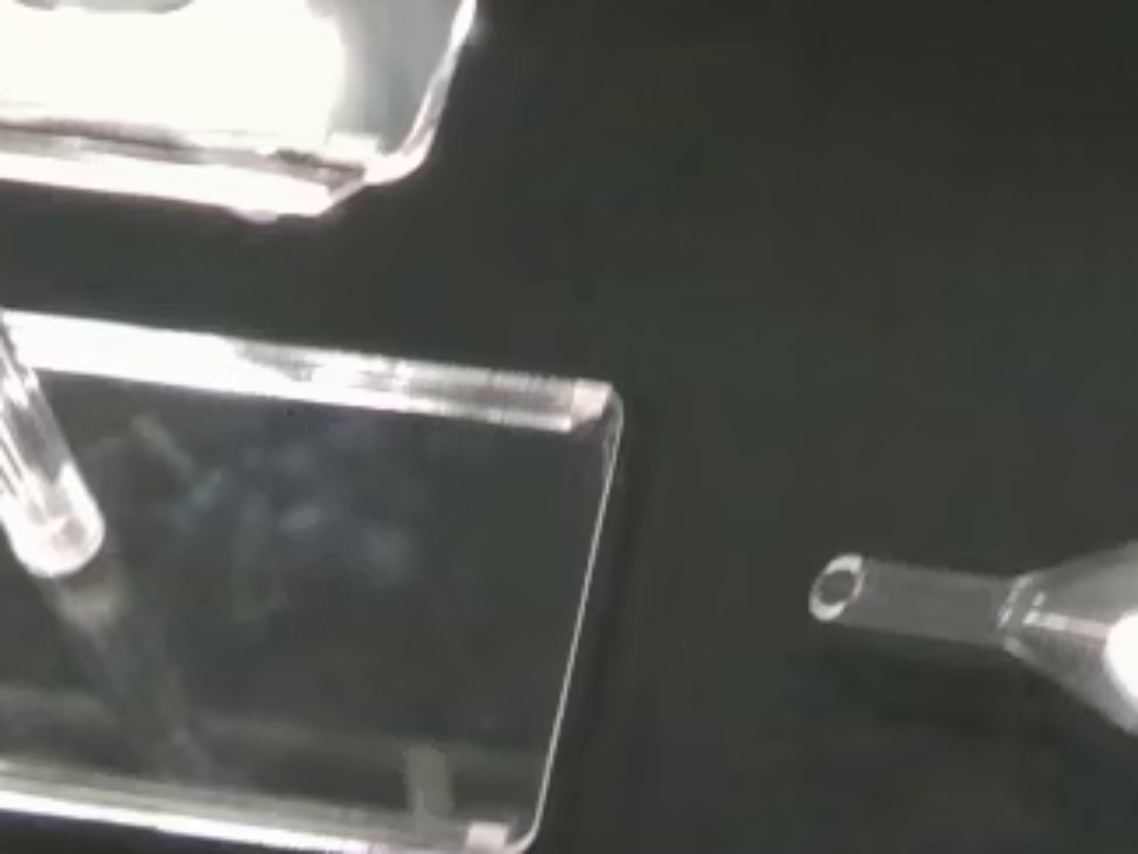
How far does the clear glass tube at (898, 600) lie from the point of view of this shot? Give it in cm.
39.1 cm
